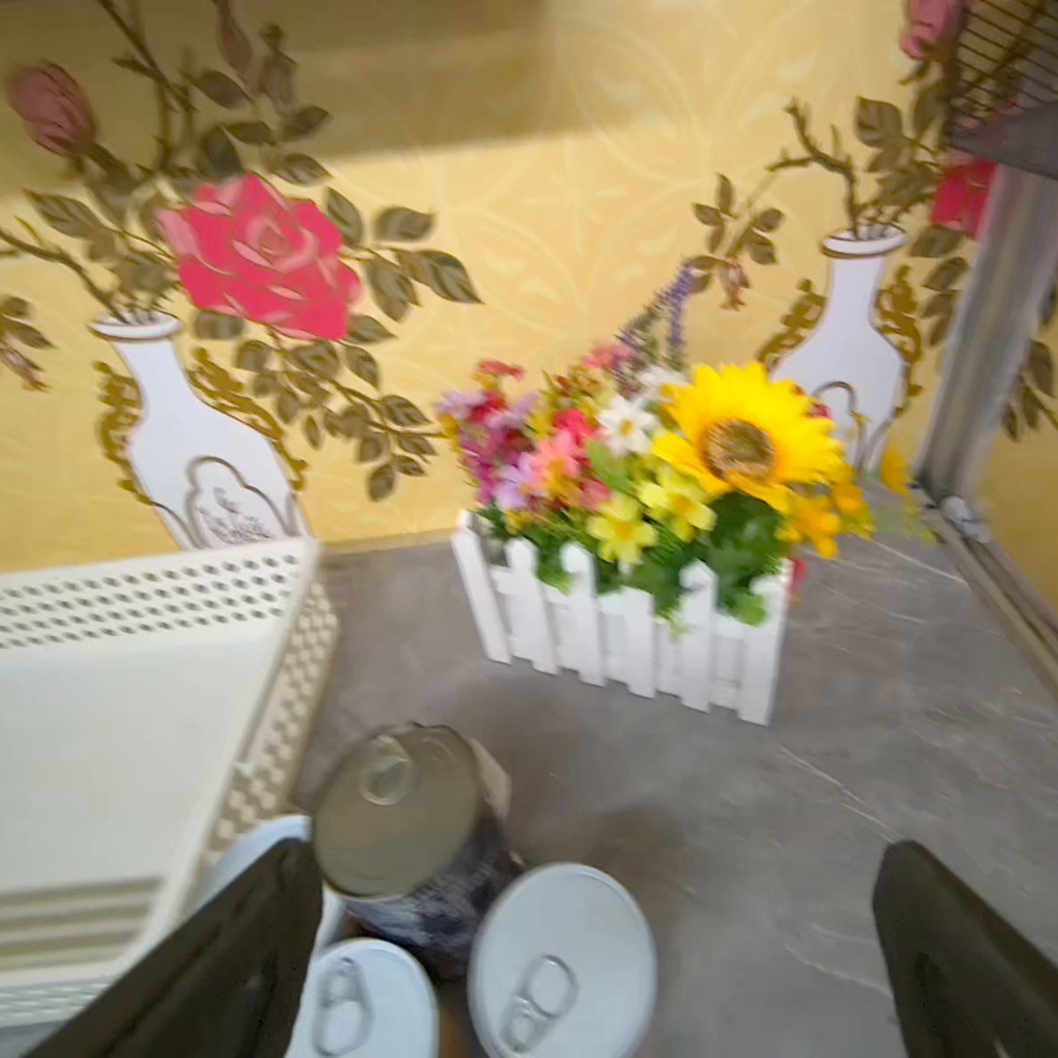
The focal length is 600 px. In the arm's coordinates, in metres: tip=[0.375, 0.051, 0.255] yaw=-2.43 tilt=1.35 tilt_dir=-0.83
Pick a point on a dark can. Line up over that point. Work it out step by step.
Dark can: at (418, 861)
Where the gripper would land: below the image
Gap right in the image ≈ -0.080 m
Gap up in the image ≈ 0.061 m
Image right, in the arm's axes = (cos(yaw), sin(yaw)) = (cos(-2.43), sin(-2.43)) = (-0.757, -0.653)
Image up, in the arm's axes = (-sin(yaw), cos(yaw)) = (0.653, -0.757)
Move = gap right × image right + gap up × image up = -0.080 × (-0.757, -0.653) + 0.061 × (0.653, -0.757) = (0.100, 0.006) m
Target = tip + move = (0.375, 0.051) + (0.100, 0.006) = (0.475, 0.057) m
Distance to move = √(0.100² + 0.006²) = 0.100 m
Lined up before moving (within 0.02 m)? 0.100 ≥ 0.02, so no
